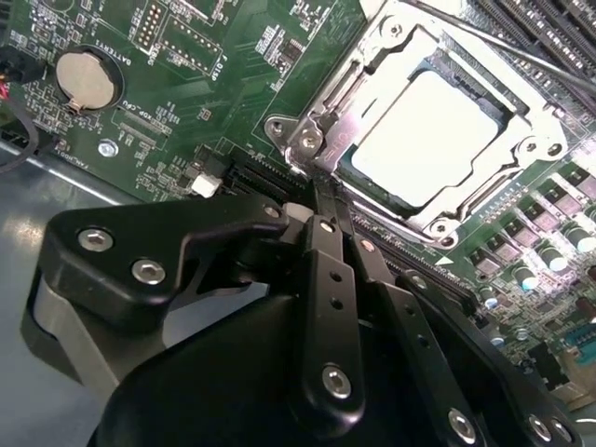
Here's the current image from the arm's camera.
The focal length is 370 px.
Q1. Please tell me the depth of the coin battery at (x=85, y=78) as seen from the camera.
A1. 129 mm

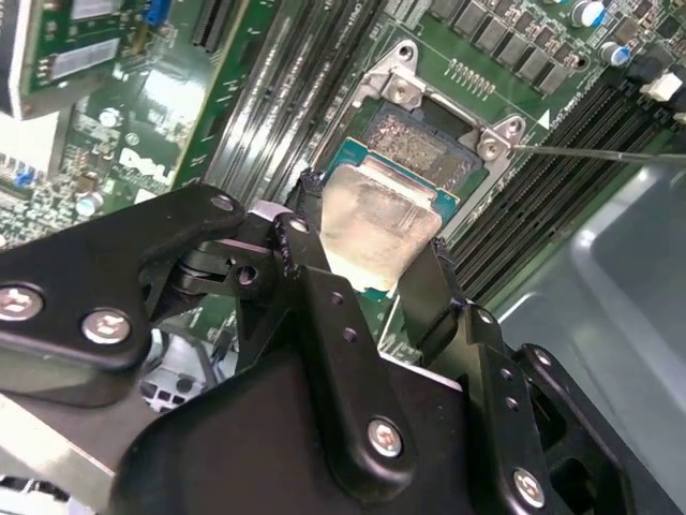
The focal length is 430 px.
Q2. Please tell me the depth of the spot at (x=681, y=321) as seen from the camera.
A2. 151 mm

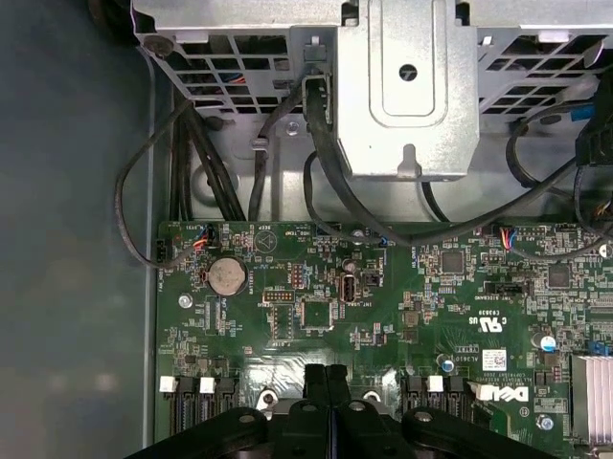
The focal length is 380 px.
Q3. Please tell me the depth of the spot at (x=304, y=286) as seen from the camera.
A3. 208 mm

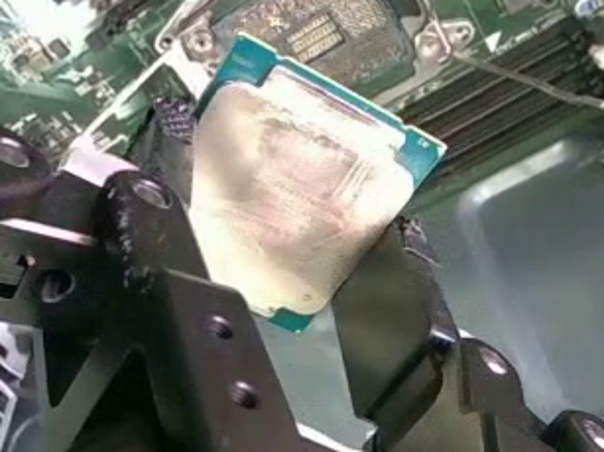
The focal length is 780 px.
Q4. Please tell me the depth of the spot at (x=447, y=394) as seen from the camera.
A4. 115 mm

